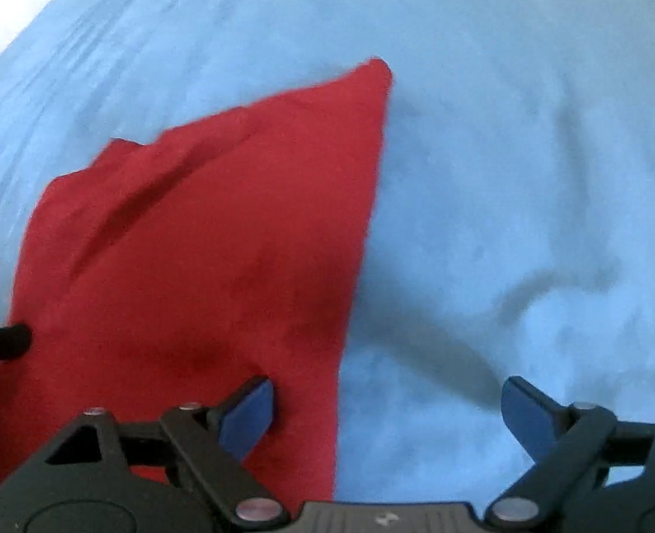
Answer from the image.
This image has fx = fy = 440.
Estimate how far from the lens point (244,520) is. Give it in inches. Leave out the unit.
2.2

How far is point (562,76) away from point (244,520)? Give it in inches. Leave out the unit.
10.7

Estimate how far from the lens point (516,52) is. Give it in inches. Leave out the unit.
9.5

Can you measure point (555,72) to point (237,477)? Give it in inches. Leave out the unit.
10.6

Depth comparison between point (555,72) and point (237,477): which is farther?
point (555,72)

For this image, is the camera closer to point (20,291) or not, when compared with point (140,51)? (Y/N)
Y.

